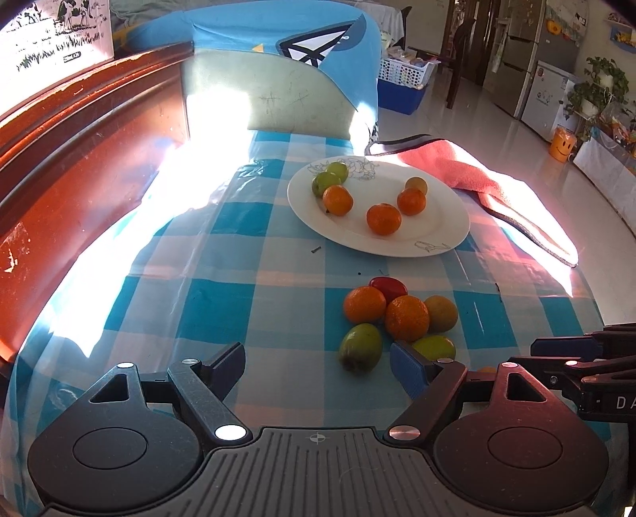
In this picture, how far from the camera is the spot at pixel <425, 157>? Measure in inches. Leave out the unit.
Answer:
15.9
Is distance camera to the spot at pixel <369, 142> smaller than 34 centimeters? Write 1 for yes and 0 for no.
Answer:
0
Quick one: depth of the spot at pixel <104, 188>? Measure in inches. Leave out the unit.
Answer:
9.9
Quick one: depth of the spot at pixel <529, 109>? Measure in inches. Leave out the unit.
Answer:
79.8
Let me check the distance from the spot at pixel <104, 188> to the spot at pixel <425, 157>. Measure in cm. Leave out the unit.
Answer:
43.1
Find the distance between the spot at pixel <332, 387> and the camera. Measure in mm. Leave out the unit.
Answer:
187
